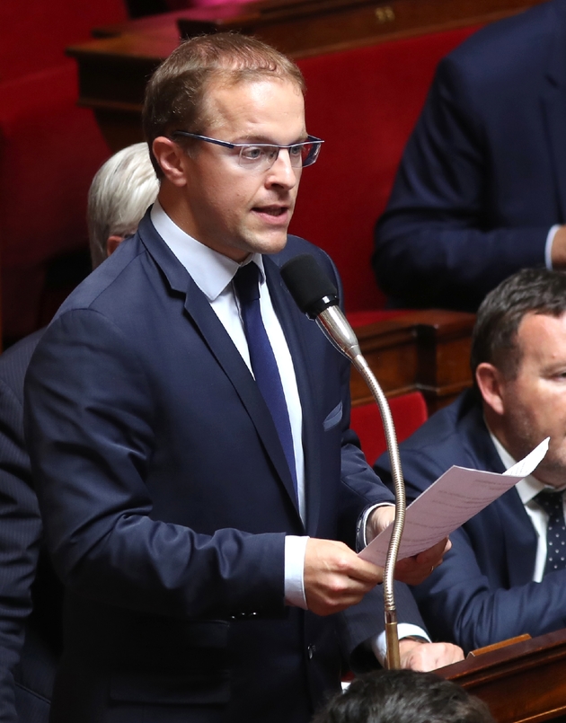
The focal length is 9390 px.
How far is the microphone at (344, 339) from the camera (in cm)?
894.1
